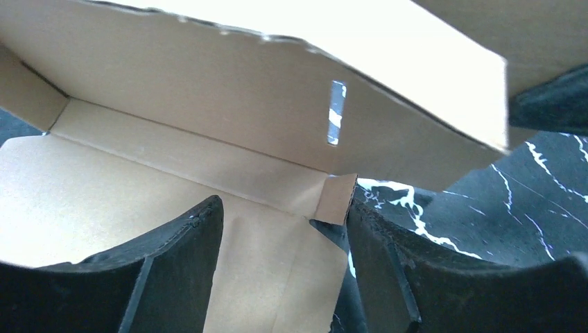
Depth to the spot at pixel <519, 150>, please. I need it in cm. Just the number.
18.0

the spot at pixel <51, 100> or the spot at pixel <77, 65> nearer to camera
spot at pixel <77, 65>

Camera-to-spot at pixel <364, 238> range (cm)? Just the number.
11.6

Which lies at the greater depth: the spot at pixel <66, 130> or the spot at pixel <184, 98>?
spot at pixel <66, 130>

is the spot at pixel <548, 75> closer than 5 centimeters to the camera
No

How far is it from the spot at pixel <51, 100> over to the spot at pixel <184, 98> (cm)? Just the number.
12.3

